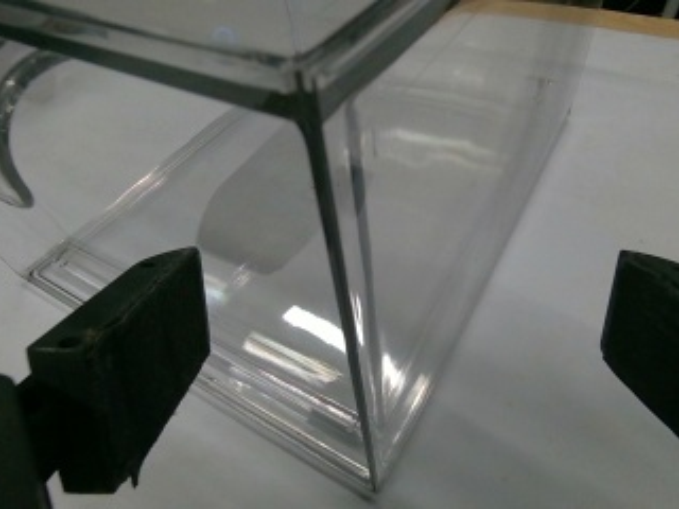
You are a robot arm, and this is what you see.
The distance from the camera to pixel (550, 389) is 132 mm.
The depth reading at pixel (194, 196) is 208 mm.
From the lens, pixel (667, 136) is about 200 mm away.
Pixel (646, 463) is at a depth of 116 mm.
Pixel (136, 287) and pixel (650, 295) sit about 87 mm from each other.
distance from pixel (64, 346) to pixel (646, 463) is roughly 136 mm
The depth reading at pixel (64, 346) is 63 mm.
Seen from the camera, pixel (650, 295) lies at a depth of 77 mm.
